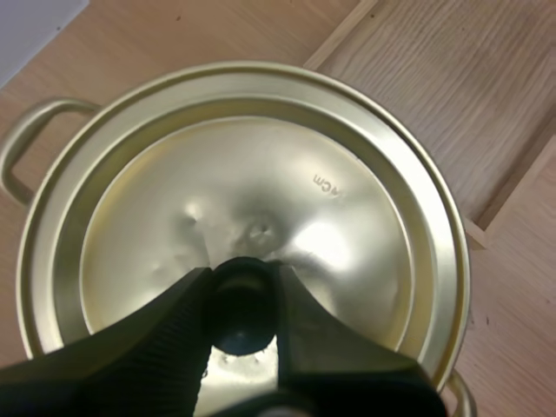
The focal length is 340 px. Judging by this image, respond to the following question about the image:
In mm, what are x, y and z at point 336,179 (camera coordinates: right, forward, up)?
(22, 142, 12)

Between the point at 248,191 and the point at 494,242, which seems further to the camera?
the point at 494,242

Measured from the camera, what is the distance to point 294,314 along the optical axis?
3.29 inches

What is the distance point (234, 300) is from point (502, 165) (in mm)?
211

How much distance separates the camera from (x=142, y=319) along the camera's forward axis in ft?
0.275

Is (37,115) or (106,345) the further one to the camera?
(37,115)

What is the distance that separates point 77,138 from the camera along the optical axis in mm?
130

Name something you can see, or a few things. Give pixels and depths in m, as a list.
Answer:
- small black knob (238, 327): 0.111 m
- round golden metal lid (348, 227): 0.143 m

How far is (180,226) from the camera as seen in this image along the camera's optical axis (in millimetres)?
142

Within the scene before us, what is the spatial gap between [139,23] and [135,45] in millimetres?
16

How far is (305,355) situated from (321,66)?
0.643ft

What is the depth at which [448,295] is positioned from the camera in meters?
0.135

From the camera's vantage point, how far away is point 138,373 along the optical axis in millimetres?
68

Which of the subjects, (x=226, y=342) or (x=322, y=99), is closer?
(x=226, y=342)

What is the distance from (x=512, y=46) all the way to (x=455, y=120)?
74 mm

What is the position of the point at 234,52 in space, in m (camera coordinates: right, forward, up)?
(-0.034, 0.234, 0.108)

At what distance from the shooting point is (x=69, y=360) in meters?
0.061

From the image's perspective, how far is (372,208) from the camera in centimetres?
14.2
